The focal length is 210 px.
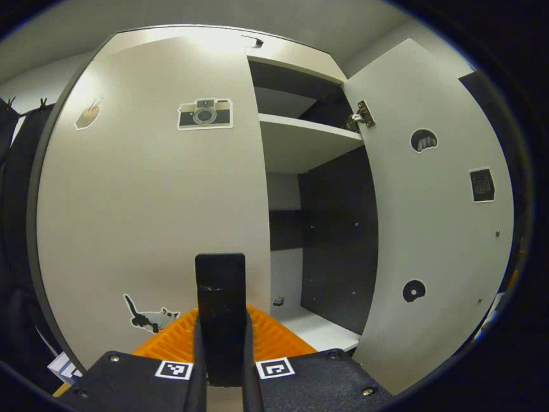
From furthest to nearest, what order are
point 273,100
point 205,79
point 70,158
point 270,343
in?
point 273,100, point 205,79, point 70,158, point 270,343

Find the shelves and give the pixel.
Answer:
(306,141)

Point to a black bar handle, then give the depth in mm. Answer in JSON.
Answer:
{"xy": [220, 308], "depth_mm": 108}

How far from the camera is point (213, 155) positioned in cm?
17.3

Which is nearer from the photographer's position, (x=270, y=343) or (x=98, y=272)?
(x=270, y=343)

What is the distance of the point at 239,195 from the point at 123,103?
0.170m

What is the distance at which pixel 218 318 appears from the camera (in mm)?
106

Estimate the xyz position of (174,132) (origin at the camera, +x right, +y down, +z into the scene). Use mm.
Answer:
(-89, -79, 162)

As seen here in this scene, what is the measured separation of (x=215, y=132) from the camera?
177 millimetres

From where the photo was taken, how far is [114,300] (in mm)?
119

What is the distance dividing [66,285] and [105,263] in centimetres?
5.7

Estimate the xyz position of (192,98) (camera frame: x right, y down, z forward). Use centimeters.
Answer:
(-7.9, -13.1, 17.5)

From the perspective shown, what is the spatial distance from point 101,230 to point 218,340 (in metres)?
0.136

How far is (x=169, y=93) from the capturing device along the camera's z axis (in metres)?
0.167

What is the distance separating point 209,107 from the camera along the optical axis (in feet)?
0.589

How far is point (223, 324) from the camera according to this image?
106 mm

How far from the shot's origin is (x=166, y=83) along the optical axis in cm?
16.8

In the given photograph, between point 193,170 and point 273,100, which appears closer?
point 193,170

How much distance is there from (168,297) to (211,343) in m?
0.068
